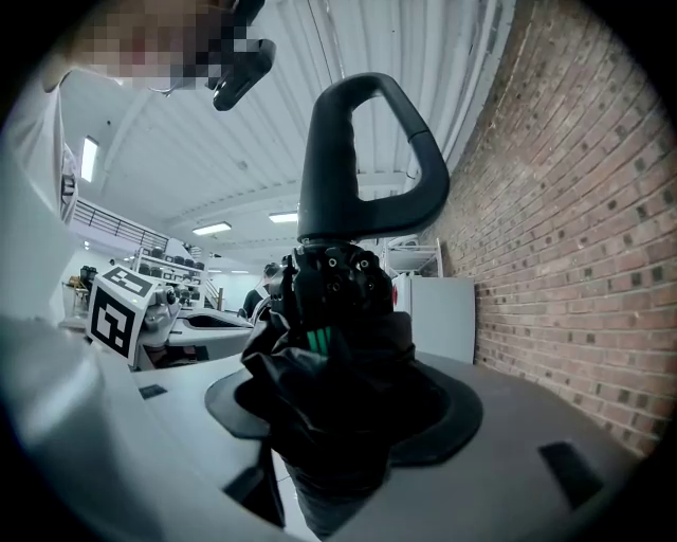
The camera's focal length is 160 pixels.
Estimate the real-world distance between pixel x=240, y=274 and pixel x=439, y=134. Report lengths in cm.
531 centimetres

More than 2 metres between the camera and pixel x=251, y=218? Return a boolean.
True

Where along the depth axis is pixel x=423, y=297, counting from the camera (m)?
1.01 metres

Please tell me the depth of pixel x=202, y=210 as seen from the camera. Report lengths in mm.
2387 millimetres

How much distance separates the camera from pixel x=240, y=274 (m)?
4.39 metres

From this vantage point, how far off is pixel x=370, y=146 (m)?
1.46 metres

